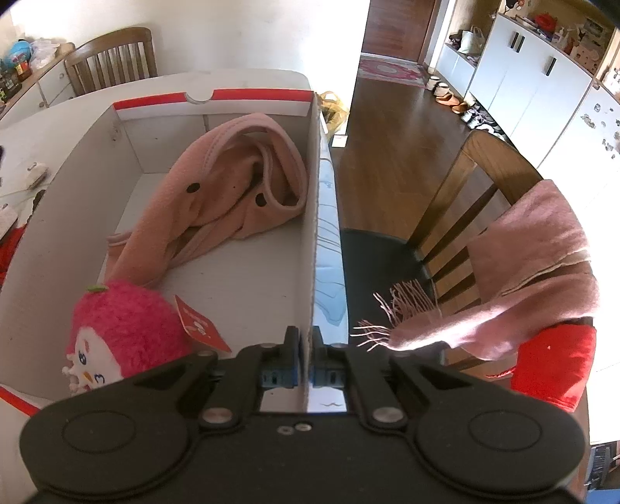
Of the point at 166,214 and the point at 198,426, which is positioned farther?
the point at 166,214

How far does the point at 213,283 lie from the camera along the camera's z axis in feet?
0.804

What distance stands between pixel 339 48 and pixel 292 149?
3.710 feet

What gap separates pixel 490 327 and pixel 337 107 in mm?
1187

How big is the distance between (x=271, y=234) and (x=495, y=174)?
40.3cm

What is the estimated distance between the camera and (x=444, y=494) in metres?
0.033

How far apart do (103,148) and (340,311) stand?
10.98 inches

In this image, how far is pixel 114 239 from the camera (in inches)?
8.92

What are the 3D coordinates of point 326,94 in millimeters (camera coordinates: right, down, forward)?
(113, -799, 1179)

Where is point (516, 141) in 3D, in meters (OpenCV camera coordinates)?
(1.423, -0.831, 1.401)

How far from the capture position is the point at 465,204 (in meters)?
1.335

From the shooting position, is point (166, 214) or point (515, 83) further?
point (515, 83)

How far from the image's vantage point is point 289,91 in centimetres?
22.2

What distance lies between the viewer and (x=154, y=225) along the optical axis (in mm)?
197

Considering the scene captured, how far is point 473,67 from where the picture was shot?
161.1 cm

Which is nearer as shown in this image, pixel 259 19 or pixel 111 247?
pixel 111 247

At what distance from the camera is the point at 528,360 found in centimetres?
26.4

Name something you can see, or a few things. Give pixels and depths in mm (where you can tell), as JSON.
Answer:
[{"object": "pink plush toy", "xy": [124, 337], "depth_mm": 142}, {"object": "wooden chair", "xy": [449, 185], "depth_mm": 509}, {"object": "crumpled pink garment", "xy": [233, 186], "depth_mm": 224}, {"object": "cardboard box", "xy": [314, 217]}, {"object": "pink fringed scarf", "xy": [535, 268], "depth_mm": 309}]
